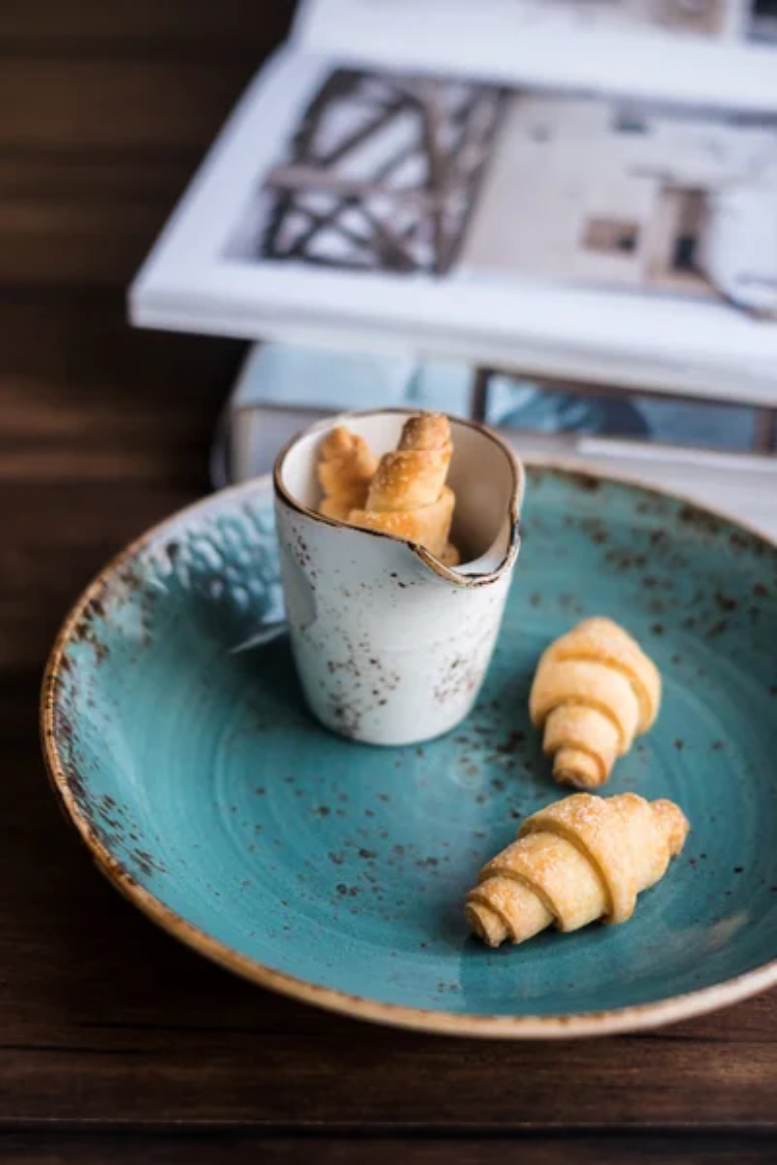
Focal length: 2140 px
Looking at the picture, what's the actual width of the rustic white pitcher, in cm? A rough figure will do. Write numbers in words.

six centimetres

What's the grasp width for the crescent roll at (575, 866), in cm? A rough figure will do. Write numbers in words.

three centimetres

Please report the distance between the lens and the rustic white pitcher. (Unit: cm) A rough figure will do. Write numbers in words.

fifty-seven centimetres

